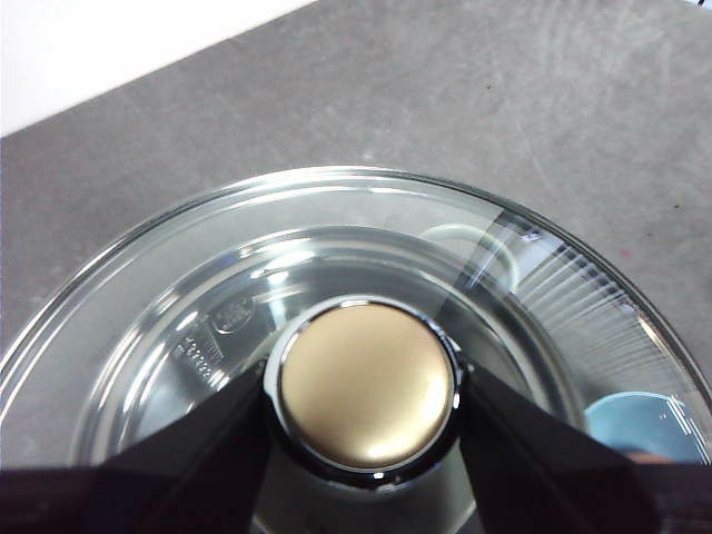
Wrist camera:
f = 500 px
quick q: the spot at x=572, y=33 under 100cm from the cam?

yes

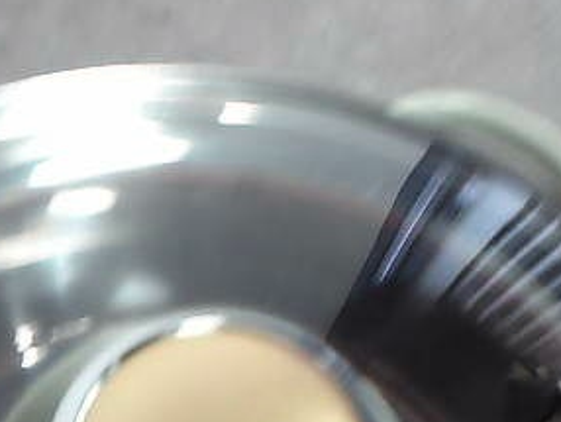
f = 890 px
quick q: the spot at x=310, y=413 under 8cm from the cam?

no

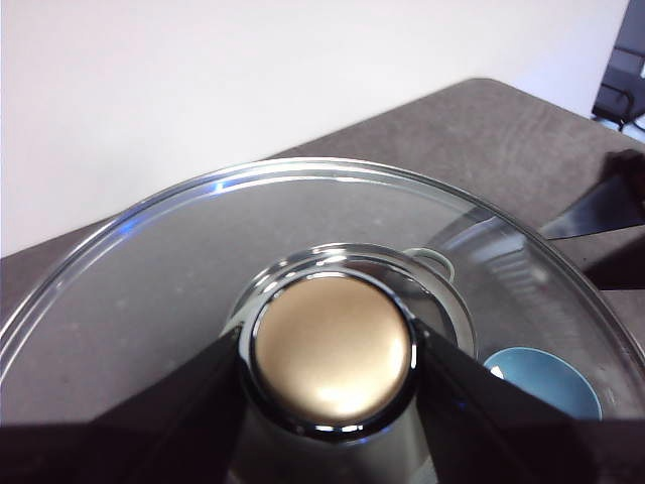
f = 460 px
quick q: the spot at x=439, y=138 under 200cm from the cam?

yes

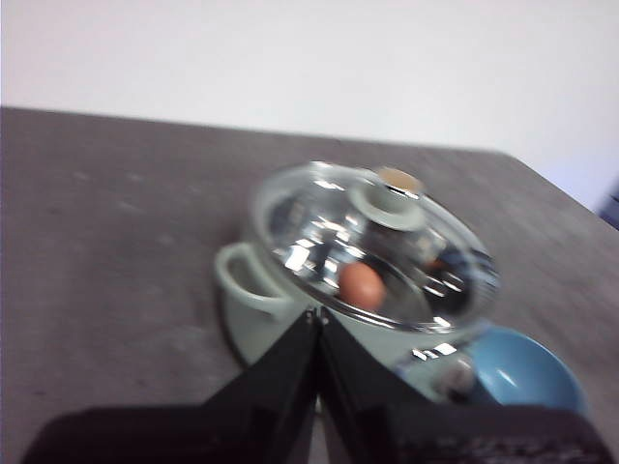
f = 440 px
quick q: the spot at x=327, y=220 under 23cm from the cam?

no

